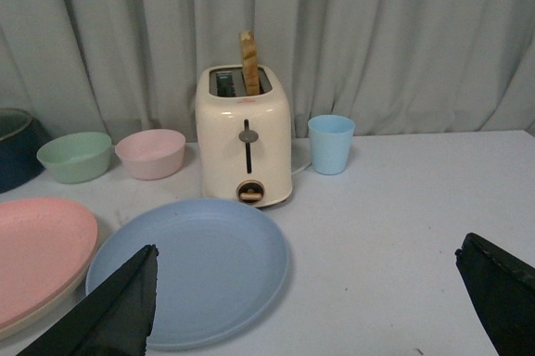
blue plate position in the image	[191, 267]
